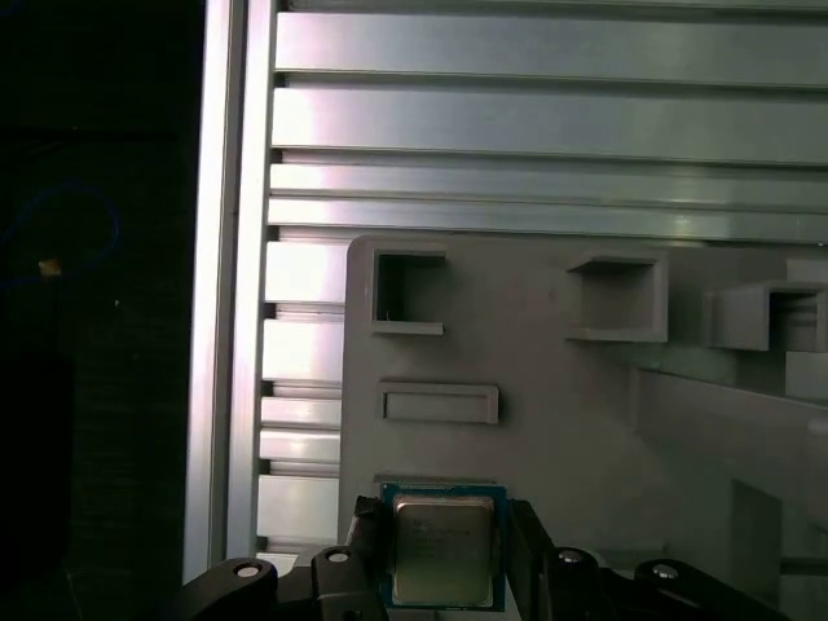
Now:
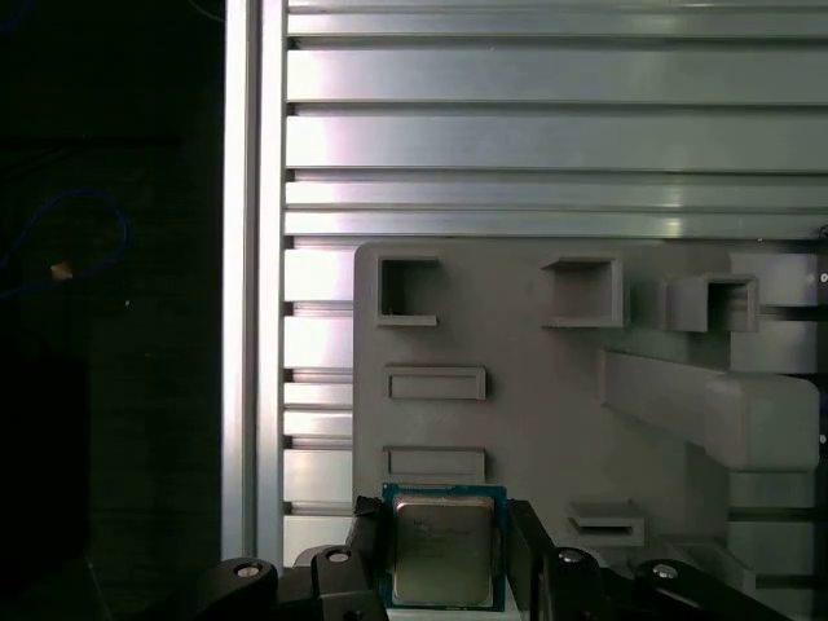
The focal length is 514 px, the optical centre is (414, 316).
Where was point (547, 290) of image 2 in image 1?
[572, 296]
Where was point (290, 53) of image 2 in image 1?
[280, 16]
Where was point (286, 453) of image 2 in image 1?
[262, 479]
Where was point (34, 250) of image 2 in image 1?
[22, 245]
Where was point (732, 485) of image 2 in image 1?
[784, 533]
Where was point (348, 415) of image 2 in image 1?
[336, 437]
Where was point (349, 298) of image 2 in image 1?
[341, 300]
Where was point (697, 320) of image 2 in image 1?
[755, 336]
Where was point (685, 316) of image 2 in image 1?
[736, 331]
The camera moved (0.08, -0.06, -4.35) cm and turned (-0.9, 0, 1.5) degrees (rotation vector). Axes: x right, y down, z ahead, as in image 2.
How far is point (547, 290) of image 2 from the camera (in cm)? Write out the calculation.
Same point in image 1: (572, 296)
Lens distortion: small
Without the rotation = (572, 296) rotated by (0.9, 0, -1.5) degrees = (571, 284)
Disparity in x = 571 - 547 = 24 px
Pixels from centre = 571 - 414 = 157 px
Depth = (focal length * move right - pixels from centre * move ahead) / disparity = (514 * 0.08 - 157 * (-4.35)) / 24 = (41.12 - (-682.95)) / 24 = 724.07 / 24 = 30.2 cm
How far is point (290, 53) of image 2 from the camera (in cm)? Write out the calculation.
Same point in image 1: (280, 16)
Lens distortion: small
Without the rotation = (280, 16) rotated by (0.9, 0, -1.5) degrees = (271, 9)
Disparity in y = 9 - 53 = -44 px
Pixels from centre = 9 - 316 = -307 px
Depth = (focal length * move down - pixels from centre * move ahead) / disparity = (514 * (-0.06) - (-307) * (-4.35)) / (-44) = (-30.84 - 1335.45) / (-44) = -1366.29 / (-44) = 31.1 cm
